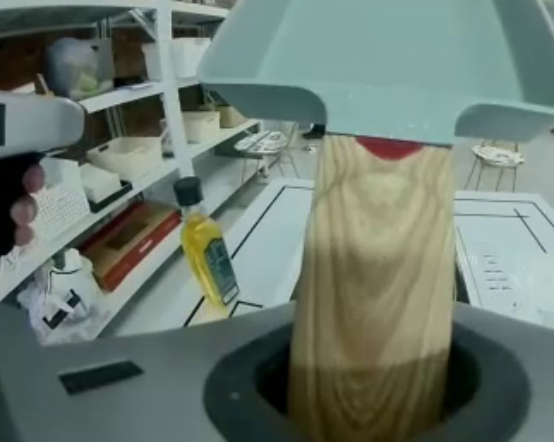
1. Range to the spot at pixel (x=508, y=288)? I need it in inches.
9.5 inches.
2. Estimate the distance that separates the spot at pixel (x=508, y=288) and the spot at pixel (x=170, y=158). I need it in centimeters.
164.5 centimeters.
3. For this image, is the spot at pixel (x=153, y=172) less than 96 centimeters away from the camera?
No.
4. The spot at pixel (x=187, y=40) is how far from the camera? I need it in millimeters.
1263 millimeters.
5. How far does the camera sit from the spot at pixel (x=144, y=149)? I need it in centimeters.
132.2 centimeters.
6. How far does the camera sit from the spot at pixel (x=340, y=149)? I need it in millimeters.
78 millimeters.
